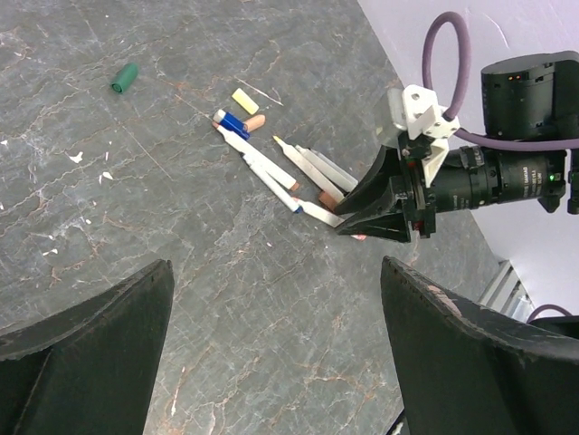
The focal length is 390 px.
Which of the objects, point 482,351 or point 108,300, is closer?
point 482,351

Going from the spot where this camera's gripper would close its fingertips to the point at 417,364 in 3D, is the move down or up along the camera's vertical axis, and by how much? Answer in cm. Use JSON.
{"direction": "down", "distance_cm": 2.2}

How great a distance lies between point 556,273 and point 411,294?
0.73 meters

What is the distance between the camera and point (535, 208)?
67.7 centimetres

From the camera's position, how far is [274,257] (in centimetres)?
38.4

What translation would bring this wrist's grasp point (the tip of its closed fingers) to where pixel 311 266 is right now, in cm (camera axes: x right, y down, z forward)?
(2.8, 3.3, 26.1)

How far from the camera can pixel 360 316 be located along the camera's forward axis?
431 mm

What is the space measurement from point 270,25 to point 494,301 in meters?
0.55

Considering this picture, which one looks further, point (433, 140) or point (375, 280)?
point (375, 280)

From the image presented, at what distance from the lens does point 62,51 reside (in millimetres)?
317

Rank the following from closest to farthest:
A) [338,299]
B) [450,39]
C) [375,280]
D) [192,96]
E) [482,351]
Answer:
[482,351]
[192,96]
[338,299]
[375,280]
[450,39]

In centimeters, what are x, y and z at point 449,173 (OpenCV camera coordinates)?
(14.1, -3.9, 34.9)

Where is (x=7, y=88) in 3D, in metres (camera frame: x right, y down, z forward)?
(-0.206, -0.094, 0.279)

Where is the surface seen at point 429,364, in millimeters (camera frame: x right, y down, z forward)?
(36, 38, 100)

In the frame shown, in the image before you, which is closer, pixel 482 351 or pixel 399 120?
pixel 482 351

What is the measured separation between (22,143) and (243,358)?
0.768 feet

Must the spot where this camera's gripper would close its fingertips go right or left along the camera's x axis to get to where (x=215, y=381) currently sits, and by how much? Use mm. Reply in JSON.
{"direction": "left", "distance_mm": 52}

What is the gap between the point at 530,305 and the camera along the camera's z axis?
0.73m

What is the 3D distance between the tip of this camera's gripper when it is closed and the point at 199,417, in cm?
19.6

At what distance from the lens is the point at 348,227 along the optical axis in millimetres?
421

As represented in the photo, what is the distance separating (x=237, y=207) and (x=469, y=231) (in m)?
0.47

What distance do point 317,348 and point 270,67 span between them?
335mm

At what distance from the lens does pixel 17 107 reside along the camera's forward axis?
0.917 feet

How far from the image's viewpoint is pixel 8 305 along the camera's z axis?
236 millimetres

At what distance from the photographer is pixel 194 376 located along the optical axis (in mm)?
293

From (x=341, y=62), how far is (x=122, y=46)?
353 mm

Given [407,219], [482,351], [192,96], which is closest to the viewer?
[482,351]
